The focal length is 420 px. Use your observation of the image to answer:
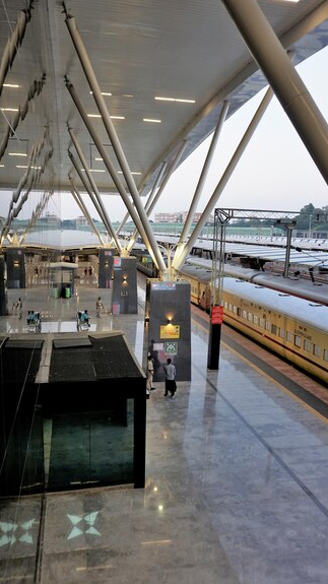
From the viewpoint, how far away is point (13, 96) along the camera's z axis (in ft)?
14.7

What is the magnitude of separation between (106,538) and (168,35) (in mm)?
12706

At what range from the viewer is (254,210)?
2050cm

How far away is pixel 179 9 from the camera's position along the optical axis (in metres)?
10.7

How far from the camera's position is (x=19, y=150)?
5.20 meters

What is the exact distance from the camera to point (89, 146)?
30.7m

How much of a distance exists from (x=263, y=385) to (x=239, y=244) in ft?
102

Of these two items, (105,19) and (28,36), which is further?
(105,19)

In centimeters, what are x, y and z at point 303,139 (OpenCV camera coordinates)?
(132, -145, 405)

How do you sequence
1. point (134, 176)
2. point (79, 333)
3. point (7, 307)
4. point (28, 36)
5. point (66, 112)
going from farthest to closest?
point (134, 176) → point (66, 112) → point (79, 333) → point (28, 36) → point (7, 307)

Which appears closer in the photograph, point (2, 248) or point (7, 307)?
point (2, 248)

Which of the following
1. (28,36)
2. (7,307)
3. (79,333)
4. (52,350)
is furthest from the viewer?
(79,333)

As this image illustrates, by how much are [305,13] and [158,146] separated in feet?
57.2

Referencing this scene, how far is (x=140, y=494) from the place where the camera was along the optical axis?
902 centimetres

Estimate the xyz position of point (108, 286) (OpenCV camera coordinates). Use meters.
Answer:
(-5.85, -0.52, 44.15)

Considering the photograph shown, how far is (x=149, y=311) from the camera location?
16.4m

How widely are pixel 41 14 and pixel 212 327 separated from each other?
12025 mm

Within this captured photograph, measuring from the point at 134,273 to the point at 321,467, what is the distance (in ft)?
72.8

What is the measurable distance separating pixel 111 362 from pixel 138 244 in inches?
2569

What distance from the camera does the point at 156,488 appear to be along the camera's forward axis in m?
9.22

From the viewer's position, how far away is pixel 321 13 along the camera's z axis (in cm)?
1014

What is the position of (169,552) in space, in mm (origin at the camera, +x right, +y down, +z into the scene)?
(88, 4501, 7250)

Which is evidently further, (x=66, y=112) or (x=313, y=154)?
(x=66, y=112)
